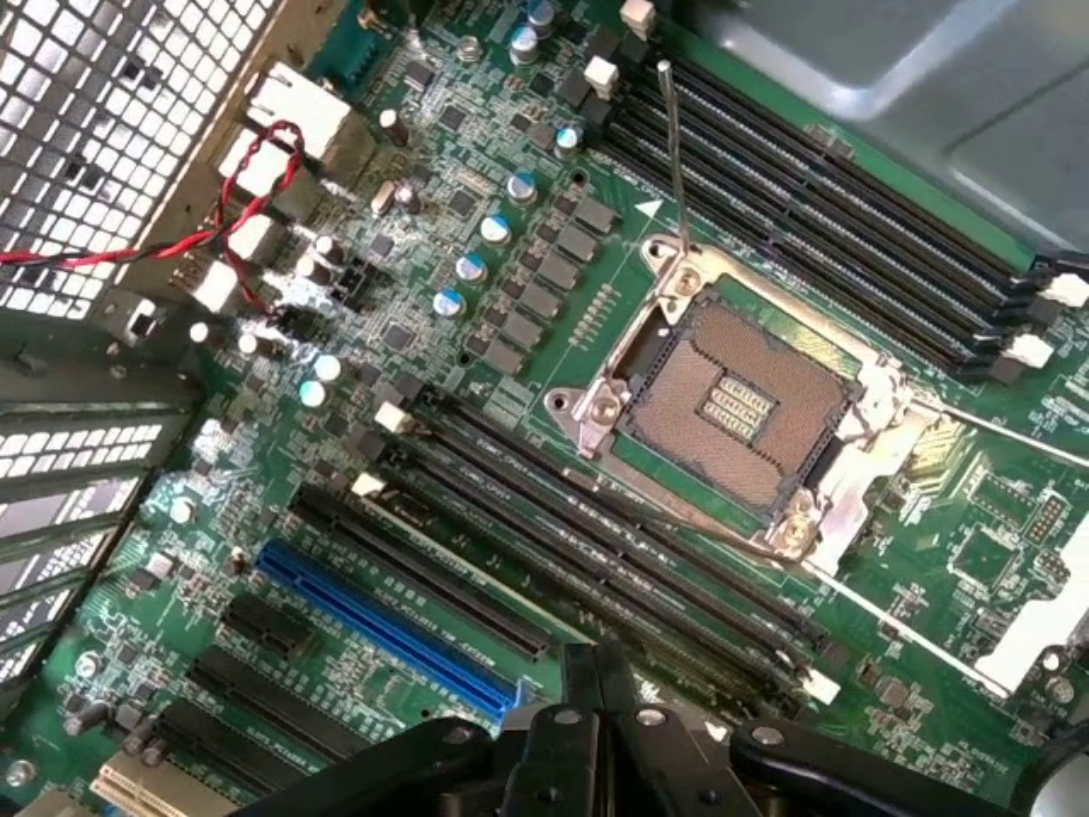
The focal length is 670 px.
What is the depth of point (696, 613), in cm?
21.1
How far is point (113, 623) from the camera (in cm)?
21.3
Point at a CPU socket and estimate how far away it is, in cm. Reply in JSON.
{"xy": [737, 409], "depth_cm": 20.8}
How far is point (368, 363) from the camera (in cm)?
21.0
